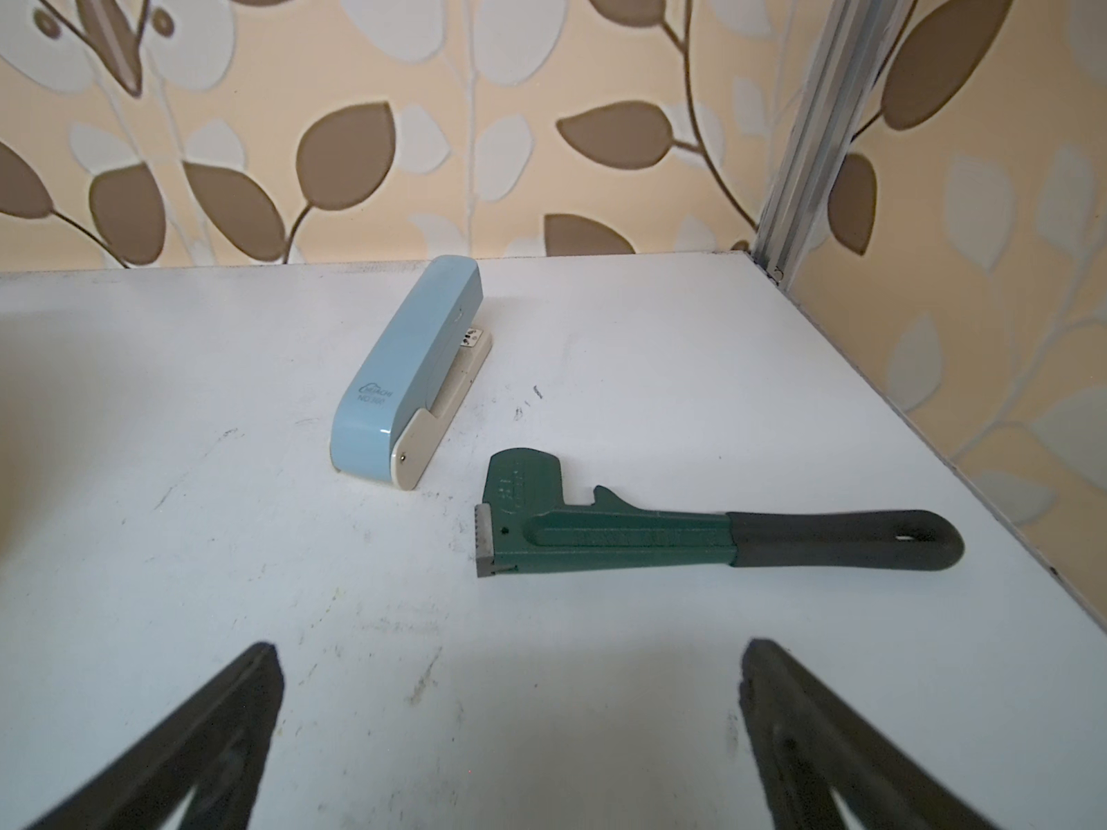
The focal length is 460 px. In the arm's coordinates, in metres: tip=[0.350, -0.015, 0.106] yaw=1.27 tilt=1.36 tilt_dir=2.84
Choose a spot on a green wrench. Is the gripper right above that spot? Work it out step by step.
Green wrench: pixel (658, 531)
Where the gripper would land: (504, 806)
Offset right in the image ≈ 0.070 m
Offset up in the image ≈ 0.091 m
Image right, in the arm's axes = (cos(yaw), sin(yaw)) = (cos(1.27), sin(1.27)) = (0.296, 0.955)
Image up, in the arm's axes = (-sin(yaw), cos(yaw)) = (-0.955, 0.296)
Move = offset right × image right + offset up × image up = 0.070 × (0.296, 0.955) + 0.091 × (-0.955, 0.296) = (-0.066, 0.094) m
New position = tip + move = (0.350, -0.015) + (-0.066, 0.094) = (0.284, 0.079) m
Distance to move = √((-0.066)² + 0.094²) = 0.115 m
Lined up (within 0.02 m)? 0.115 ≥ 0.02, so no
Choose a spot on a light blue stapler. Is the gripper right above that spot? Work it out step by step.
Light blue stapler: pixel (412, 374)
Where the gripper would land: (504, 806)
Offset right in the image ≈ -0.048 m
Offset up in the image ≈ 0.154 m
Image right, in the arm's axes = (cos(yaw), sin(yaw)) = (cos(1.27), sin(1.27)) = (0.296, 0.955)
Image up, in the arm's axes = (-sin(yaw), cos(yaw)) = (-0.955, 0.296)
Move = offset right × image right + offset up × image up = -0.048 × (0.296, 0.955) + 0.154 × (-0.955, 0.296) = (-0.161, 0.000) m
New position = tip + move = (0.350, -0.015) + (-0.161, 0.000) = (0.189, -0.015) m
Distance to move = √((-0.161)² + 0.000²) = 0.161 m
Lined up (within 0.02 m)? 0.161 ≥ 0.02, so no
